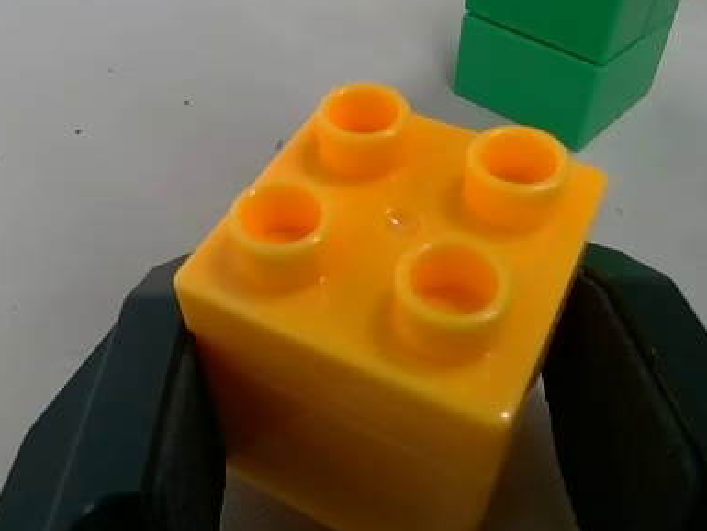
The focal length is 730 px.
Which is the far one, the small studded yellow-orange plastic cube at pixel (392, 322) or point (10, 372)? Tell me briefly.
Point (10, 372).
What's the distance to point (448, 357) from the camera position in m? Tell me briefly.
It's roughly 0.065m from the lens.
closer to camera: point (403, 487) or point (8, 241)? Tell me briefly.
Should be point (403, 487).
